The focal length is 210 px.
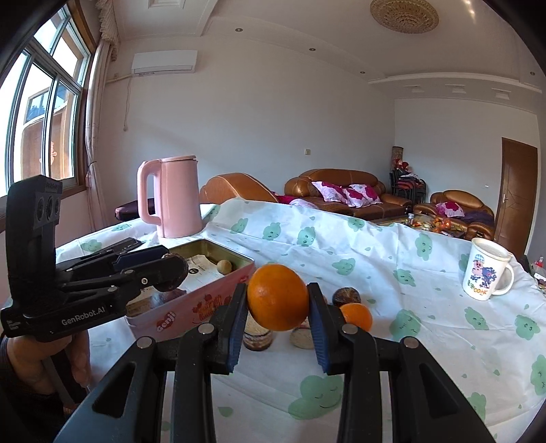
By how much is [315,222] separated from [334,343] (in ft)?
1.472

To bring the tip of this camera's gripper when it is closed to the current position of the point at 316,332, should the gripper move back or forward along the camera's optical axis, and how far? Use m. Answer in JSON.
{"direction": "back", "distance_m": 0.042}

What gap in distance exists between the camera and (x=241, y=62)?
208.1 cm

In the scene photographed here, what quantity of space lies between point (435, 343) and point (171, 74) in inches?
117.36

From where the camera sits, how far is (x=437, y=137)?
2.953 meters

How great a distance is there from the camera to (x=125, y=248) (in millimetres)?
414

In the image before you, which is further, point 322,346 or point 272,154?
point 272,154

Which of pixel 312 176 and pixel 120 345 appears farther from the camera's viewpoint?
pixel 312 176

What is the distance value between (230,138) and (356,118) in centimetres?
241.1

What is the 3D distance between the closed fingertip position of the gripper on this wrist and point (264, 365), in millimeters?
111

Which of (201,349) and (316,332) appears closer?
(201,349)

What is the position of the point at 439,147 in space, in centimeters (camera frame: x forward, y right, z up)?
(296.7, 329.8, 176.8)

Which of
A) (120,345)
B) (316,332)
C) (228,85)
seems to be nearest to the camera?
(316,332)

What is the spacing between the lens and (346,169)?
3.417m

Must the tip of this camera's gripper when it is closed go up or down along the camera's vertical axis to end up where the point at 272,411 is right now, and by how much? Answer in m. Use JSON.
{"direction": "down", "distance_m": 0.115}

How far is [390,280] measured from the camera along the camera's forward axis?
31.6 centimetres

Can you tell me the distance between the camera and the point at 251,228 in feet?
1.800

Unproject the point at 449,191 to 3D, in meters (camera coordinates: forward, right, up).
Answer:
(2.798, 3.192, 0.799)

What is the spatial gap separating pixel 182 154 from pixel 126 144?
0.727 meters

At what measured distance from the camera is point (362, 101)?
3.185 metres

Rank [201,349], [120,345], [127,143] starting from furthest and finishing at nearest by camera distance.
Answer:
1. [127,143]
2. [120,345]
3. [201,349]

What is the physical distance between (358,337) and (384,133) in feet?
15.832

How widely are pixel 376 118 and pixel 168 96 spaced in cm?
380.8

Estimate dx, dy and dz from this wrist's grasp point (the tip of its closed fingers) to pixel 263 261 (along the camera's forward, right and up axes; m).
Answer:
(0.259, -0.024, -0.014)

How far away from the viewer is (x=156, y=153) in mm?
2016

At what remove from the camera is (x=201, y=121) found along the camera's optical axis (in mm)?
2153

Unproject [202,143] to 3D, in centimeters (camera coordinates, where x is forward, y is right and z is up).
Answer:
(225.1, -88.7, 110.8)
